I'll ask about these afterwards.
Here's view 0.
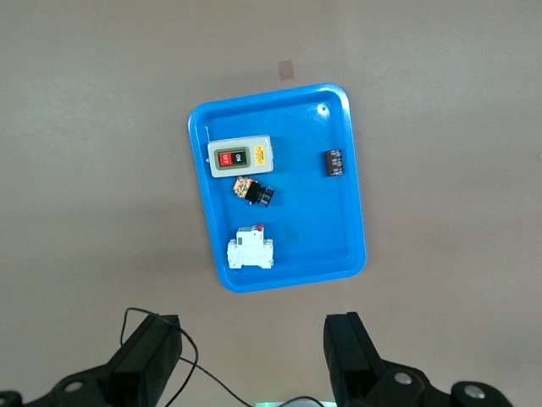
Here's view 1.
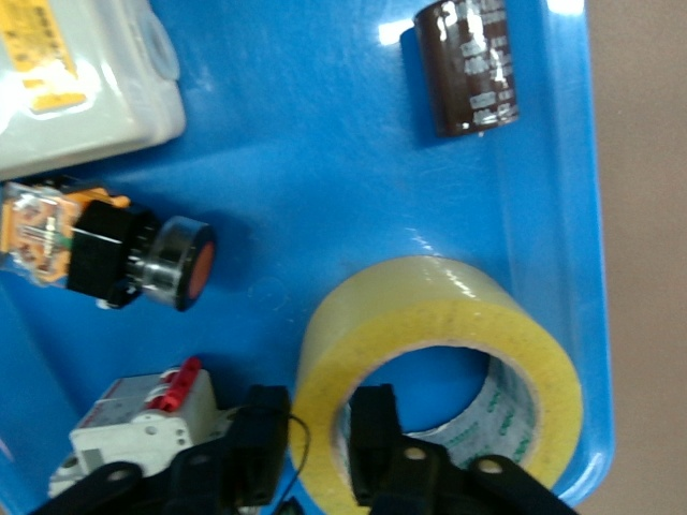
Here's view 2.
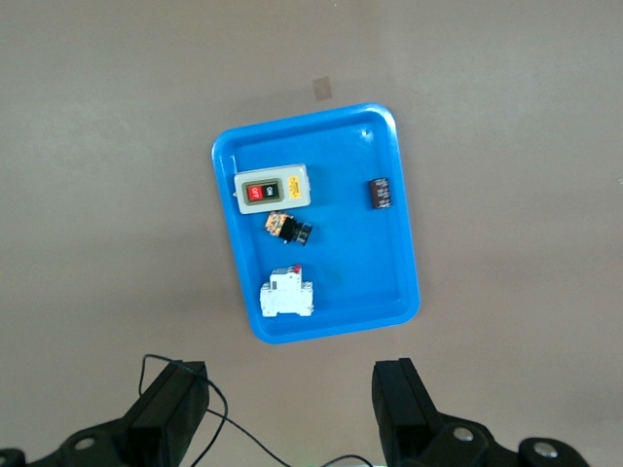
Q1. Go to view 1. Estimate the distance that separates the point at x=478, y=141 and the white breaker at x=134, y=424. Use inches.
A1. about 6.9 inches

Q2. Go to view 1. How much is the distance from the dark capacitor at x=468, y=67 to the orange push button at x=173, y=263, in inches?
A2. about 4.8 inches

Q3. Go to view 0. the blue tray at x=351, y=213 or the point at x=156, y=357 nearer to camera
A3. the point at x=156, y=357

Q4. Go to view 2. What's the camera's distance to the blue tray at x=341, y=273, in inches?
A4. about 23.5 inches

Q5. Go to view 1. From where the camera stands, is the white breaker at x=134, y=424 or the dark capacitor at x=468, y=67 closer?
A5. the dark capacitor

